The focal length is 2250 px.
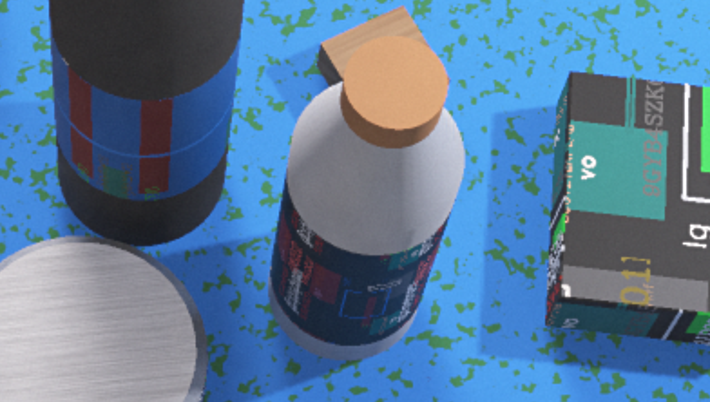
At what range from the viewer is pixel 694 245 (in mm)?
780

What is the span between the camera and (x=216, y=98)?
0.709 meters

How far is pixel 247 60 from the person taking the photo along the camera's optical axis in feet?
2.704

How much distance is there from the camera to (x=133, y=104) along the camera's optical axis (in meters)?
0.688

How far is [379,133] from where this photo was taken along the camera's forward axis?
643mm

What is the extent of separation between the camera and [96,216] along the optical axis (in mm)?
776

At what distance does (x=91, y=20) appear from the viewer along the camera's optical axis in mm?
658

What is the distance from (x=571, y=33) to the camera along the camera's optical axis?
84.2cm

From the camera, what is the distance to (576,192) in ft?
2.572

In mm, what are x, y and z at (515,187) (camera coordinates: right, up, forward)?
(58, 5, 814)
